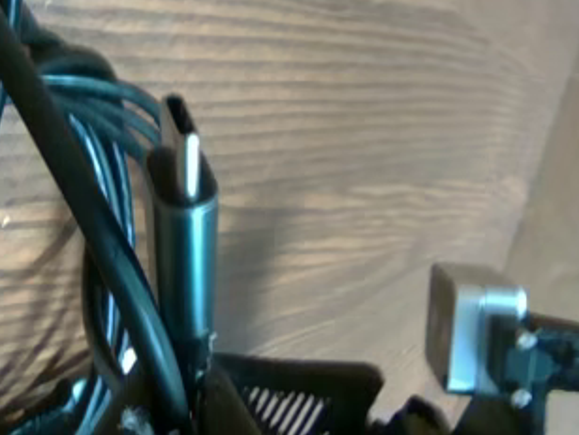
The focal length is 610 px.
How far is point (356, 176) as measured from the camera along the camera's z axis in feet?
1.175

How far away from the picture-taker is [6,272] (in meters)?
0.161

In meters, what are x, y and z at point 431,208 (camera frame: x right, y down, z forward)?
(0.111, -0.009, 0.518)

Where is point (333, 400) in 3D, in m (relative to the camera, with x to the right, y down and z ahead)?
(0.017, 0.078, 0.277)

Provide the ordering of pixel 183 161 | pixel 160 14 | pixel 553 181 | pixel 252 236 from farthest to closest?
pixel 553 181, pixel 252 236, pixel 160 14, pixel 183 161

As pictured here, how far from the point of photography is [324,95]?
29.1 cm

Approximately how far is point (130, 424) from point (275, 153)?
208 millimetres

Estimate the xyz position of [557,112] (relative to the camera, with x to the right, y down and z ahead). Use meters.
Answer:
(0.368, -0.150, 0.915)

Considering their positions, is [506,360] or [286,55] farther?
[286,55]

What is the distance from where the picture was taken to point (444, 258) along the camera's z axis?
0.615 meters

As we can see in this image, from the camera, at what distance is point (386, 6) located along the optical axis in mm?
318

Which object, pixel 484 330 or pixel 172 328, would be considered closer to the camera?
pixel 172 328

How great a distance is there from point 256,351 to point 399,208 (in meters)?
0.173

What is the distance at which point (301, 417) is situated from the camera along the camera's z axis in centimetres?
27.6

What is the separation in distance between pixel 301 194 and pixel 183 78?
0.120 meters

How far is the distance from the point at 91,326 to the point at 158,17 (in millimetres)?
97

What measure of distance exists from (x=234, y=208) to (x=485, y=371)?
0.359ft

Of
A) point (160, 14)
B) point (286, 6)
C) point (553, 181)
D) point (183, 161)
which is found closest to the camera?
point (183, 161)

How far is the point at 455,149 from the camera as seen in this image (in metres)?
0.522

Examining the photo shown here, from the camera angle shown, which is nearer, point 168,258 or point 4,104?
point 168,258

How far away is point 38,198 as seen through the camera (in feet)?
0.530

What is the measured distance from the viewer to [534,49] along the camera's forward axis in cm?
65.8

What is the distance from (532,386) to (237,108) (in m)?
0.138
